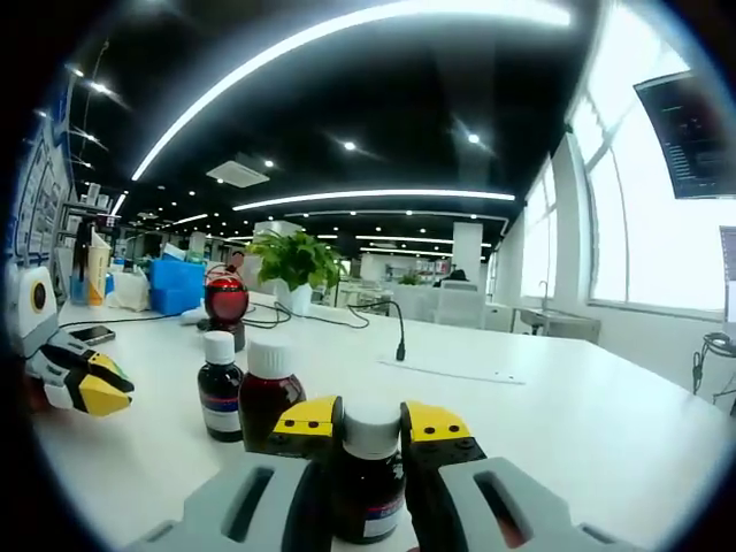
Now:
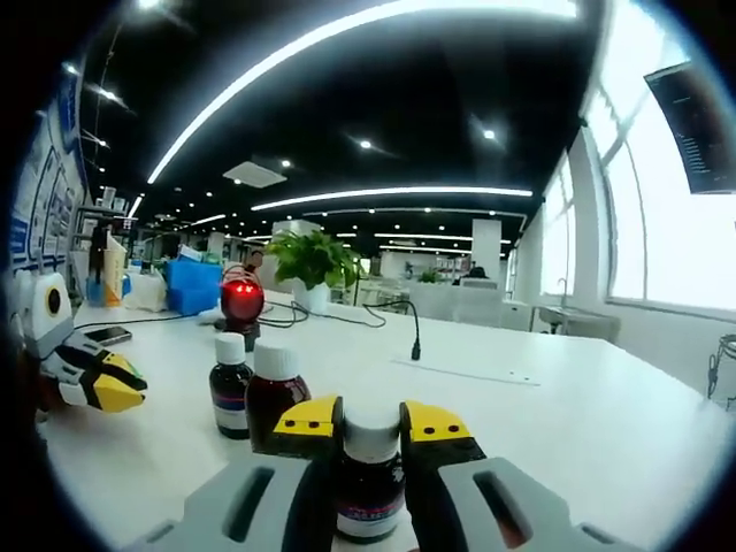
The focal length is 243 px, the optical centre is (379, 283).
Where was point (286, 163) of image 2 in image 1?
[270, 164]
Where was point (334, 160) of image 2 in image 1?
[317, 161]
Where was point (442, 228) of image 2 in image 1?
[423, 231]
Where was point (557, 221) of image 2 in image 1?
[538, 225]
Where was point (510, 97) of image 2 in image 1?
[496, 102]
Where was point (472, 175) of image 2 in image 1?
[454, 178]
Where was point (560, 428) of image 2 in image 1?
[548, 424]
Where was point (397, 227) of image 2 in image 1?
[378, 229]
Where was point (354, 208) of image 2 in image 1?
[336, 210]
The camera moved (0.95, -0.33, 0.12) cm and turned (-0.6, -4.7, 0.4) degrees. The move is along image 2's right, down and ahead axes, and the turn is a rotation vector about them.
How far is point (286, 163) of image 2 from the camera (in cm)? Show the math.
Match in image 1: (270, 164)
Lens distortion: too large to triangulate
Estimated depth ≈ 349.5 cm
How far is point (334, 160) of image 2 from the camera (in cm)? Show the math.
Match in image 1: (317, 161)
Lens distortion: too large to triangulate
Estimated depth ≈ 344.6 cm
